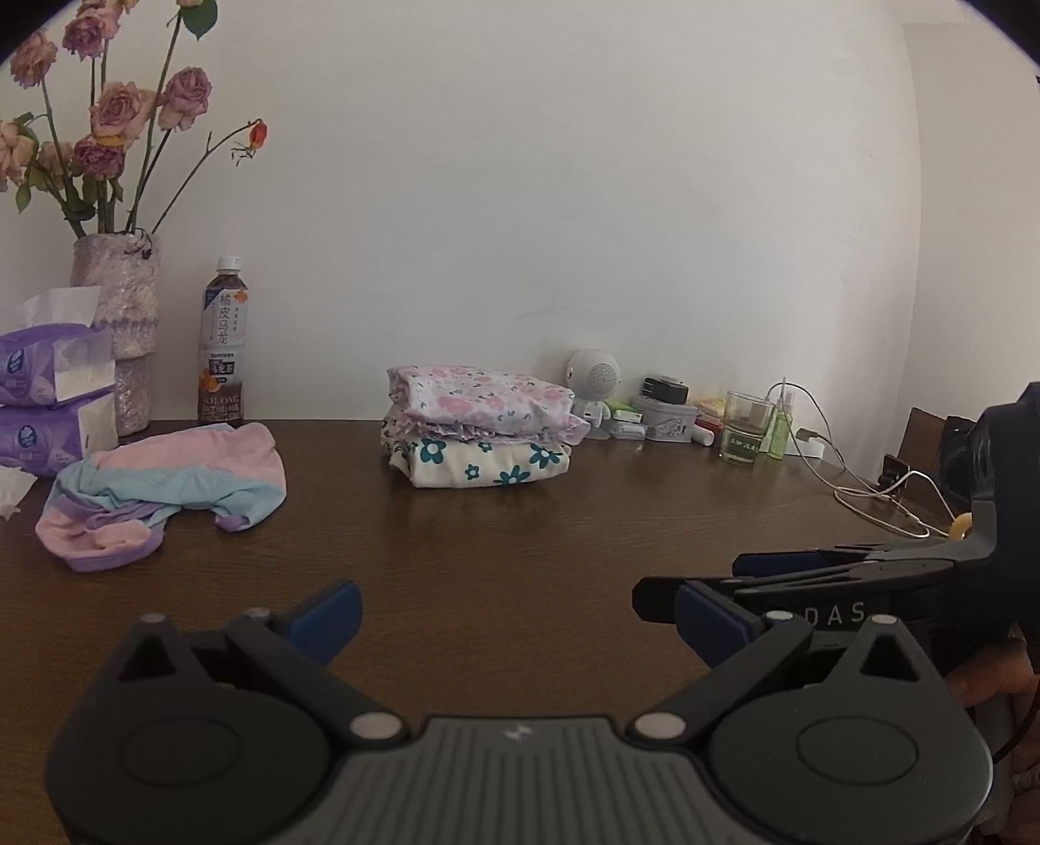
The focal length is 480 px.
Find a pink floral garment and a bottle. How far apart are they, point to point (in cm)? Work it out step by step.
Pink floral garment: at (467, 403), depth: about 42.8 cm
Bottle: at (225, 300), depth: about 46.5 cm
Offset across the image: about 32.9 cm
Depth offset = 46.5 - 42.8 = 3.7 cm
Straight-line distance = sqrt(offset across the image^2 + depth offset^2) = sqrt(32.9^2 + 3.7^2) = 33.1 cm
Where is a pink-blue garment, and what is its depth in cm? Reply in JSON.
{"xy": [110, 506], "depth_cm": 26.9}
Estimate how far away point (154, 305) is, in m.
0.428
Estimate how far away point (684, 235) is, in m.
0.755
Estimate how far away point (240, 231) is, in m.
0.491
